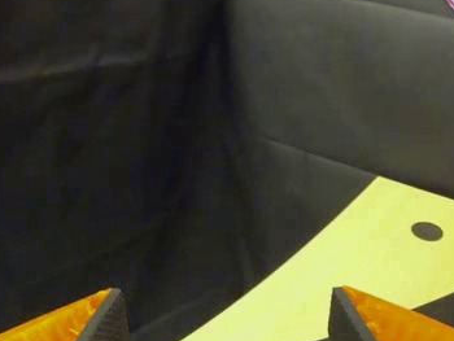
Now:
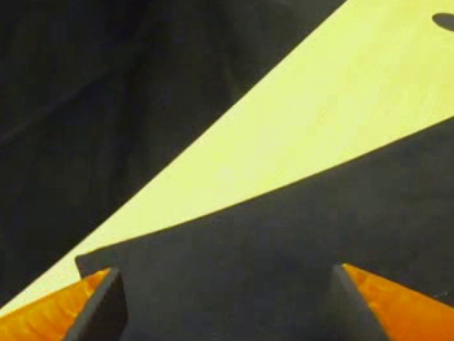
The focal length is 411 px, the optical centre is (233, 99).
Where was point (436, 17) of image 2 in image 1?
[415, 226]
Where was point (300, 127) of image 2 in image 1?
[287, 321]
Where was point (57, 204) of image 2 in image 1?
hidden
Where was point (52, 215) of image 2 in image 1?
hidden
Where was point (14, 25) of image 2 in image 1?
[77, 192]
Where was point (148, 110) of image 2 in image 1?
[170, 264]
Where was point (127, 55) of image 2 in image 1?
[161, 219]
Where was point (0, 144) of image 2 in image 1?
[48, 280]
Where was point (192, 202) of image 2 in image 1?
out of view
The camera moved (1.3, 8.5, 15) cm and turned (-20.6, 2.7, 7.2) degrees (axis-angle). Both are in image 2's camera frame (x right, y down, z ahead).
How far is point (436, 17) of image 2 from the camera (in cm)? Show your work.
Match in image 1: (415, 226)
Lens distortion: too large to triangulate
Depth by eye ~ 44.0 cm
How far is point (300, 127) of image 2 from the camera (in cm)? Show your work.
Match in image 1: (287, 321)
Lens distortion: too large to triangulate
Depth by eye ~ 29.2 cm
